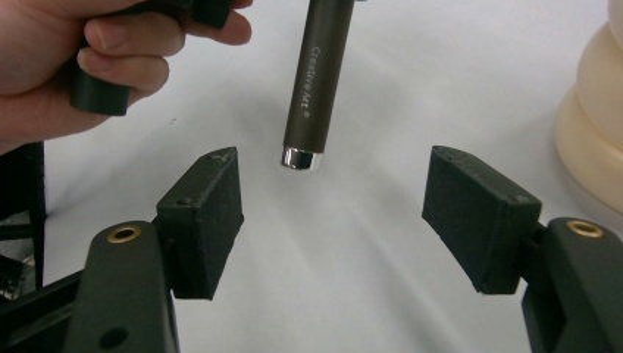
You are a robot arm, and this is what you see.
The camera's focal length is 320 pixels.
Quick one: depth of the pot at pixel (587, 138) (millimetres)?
144 millimetres

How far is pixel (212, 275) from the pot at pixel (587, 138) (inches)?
6.6 inches

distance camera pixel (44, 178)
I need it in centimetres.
30.1 centimetres

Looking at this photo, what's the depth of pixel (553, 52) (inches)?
8.6 inches

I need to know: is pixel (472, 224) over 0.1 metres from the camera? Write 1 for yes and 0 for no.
0

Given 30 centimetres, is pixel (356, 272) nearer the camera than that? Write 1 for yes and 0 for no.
1

